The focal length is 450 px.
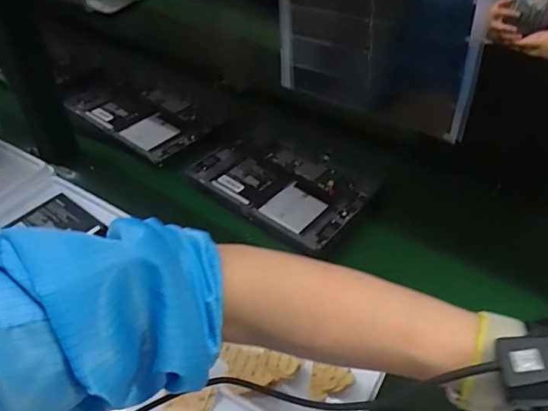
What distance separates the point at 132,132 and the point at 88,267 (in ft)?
2.030

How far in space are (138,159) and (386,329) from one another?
0.616 metres

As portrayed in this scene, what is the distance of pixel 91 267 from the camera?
225 millimetres

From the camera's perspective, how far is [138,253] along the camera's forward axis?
23.1cm

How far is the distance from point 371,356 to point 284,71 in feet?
0.787

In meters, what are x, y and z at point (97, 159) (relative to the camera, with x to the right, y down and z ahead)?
(-0.314, -0.081, 0.847)

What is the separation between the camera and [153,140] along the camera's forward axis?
796mm

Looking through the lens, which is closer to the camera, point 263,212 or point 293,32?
point 293,32

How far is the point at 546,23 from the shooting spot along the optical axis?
1141 mm

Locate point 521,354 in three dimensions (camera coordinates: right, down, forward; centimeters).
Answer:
(12.5, 7.5, 21.6)

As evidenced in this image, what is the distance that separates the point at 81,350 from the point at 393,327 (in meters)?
0.171

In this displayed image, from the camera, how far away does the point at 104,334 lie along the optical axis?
22.6 centimetres

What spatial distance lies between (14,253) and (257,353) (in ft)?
1.029

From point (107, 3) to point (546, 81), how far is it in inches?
57.23

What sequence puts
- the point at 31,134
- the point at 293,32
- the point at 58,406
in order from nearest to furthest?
the point at 58,406
the point at 293,32
the point at 31,134

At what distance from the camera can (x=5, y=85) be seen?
0.995 meters

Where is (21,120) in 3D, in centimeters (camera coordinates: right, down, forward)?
(-52.6, -17.6, 100.2)

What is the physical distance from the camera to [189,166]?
0.731 metres

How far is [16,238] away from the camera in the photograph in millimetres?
244

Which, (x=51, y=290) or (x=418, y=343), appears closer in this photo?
(x=51, y=290)

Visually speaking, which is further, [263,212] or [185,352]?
[263,212]

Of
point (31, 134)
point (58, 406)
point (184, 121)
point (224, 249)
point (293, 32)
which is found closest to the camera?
point (58, 406)

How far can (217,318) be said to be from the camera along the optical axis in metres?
0.283
